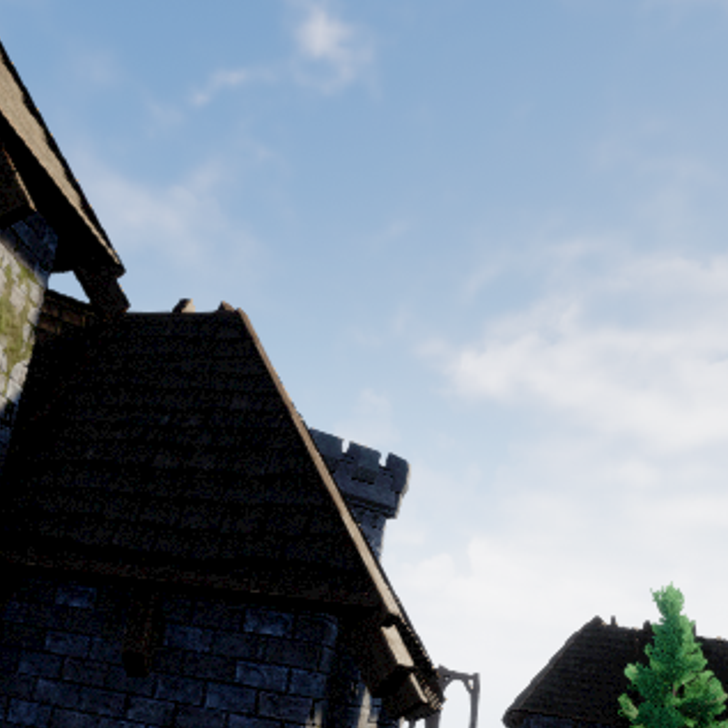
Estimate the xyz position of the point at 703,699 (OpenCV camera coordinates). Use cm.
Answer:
(883, 898, 2006)

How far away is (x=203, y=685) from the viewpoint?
15.9 feet

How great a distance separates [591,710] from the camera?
74.6ft

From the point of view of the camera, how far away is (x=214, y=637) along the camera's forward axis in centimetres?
499

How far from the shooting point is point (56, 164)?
6.72 metres

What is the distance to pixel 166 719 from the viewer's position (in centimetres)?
475

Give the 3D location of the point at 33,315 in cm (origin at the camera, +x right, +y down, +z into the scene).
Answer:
(-287, -42, 613)

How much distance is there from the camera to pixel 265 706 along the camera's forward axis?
186 inches

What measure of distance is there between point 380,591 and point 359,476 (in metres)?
35.3

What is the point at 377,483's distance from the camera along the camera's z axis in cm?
4051

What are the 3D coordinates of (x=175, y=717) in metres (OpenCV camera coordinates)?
(-1.33, 2.52, 4.75)

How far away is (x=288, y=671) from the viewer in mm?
4827
